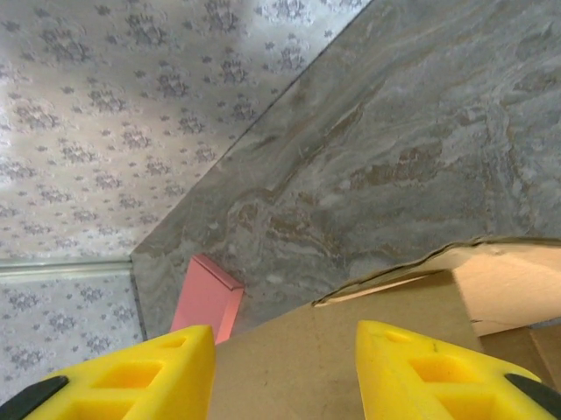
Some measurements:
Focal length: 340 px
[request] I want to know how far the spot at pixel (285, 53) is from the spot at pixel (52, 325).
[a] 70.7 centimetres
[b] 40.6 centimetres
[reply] [a] 70.7 centimetres
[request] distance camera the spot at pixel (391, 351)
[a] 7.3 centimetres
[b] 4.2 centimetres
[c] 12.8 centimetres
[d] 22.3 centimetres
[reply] [a] 7.3 centimetres
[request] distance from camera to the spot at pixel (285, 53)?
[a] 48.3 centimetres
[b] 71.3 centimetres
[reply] [a] 48.3 centimetres
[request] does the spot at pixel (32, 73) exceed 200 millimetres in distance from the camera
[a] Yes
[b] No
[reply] [a] Yes
